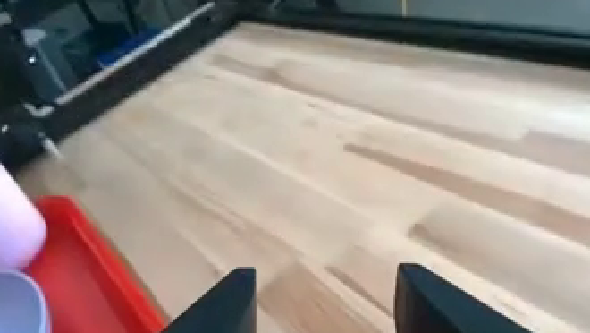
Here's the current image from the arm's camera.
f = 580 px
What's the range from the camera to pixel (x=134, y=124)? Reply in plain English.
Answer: The range from the camera to pixel (x=134, y=124) is 0.676 m.
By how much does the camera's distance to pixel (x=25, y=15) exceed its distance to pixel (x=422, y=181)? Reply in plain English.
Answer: Taking pixel (x=422, y=181) as the reference, pixel (x=25, y=15) is farther away by 0.614 m.
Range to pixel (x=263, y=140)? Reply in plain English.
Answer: Seen from the camera, pixel (x=263, y=140) lies at a depth of 0.517 m.
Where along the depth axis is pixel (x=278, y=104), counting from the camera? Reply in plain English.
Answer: Pixel (x=278, y=104) sits 0.564 m from the camera.
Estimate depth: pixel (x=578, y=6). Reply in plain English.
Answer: The camera sees pixel (x=578, y=6) at a depth of 2.305 m.
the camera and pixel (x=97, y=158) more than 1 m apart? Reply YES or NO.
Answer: NO
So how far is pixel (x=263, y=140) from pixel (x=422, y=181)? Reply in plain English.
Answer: The direct distance between pixel (x=263, y=140) and pixel (x=422, y=181) works out to 0.176 m.
